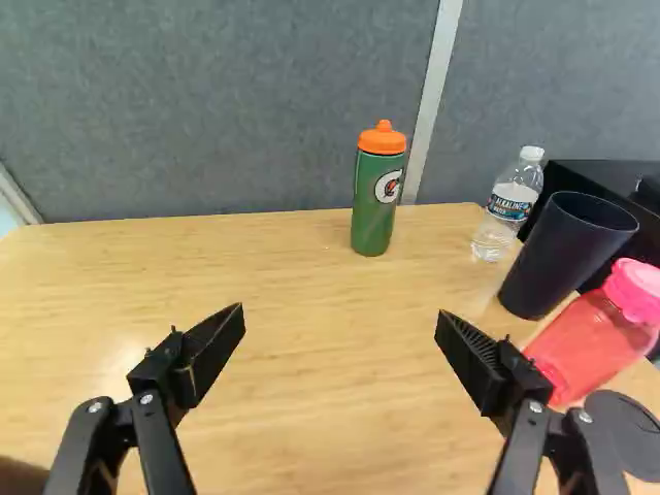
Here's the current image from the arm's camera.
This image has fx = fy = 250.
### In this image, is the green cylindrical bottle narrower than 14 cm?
yes

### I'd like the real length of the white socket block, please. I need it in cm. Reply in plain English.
This photo doesn't show any white socket block.

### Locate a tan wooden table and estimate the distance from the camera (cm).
[309, 340], 33.0 cm

